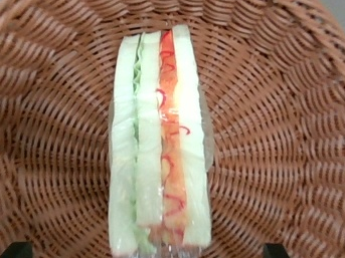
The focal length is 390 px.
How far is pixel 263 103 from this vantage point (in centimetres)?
28.5

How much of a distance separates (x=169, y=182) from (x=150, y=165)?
12 mm

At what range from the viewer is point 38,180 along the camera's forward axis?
11.40 inches

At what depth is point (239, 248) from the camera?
298 millimetres

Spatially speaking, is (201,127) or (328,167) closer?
(201,127)

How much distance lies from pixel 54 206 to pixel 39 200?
0.012 metres

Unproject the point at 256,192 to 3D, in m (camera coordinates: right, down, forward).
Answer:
(0.063, 0.047, 0.290)

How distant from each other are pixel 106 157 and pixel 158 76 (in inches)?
4.14

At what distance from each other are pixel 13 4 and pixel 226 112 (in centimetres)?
15.7

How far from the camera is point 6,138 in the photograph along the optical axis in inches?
11.09

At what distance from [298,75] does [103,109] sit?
0.141 metres

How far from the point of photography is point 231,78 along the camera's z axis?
0.283 m

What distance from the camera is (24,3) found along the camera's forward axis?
0.765ft

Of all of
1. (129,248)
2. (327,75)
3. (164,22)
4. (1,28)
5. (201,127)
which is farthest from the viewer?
(164,22)

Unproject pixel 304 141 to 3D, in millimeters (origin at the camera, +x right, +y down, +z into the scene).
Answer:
(100, 9, 293)

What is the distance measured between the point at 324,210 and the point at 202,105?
133 mm

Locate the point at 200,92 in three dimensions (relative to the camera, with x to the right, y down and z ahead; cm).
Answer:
(1.5, -1.9, 20.6)

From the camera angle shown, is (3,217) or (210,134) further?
(3,217)

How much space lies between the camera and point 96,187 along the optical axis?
0.291 m

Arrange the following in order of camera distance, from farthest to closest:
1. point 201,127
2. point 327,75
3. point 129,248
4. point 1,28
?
point 327,75
point 1,28
point 201,127
point 129,248

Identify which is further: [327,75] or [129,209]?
[327,75]

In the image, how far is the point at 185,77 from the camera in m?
0.205

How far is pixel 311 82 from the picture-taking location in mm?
270
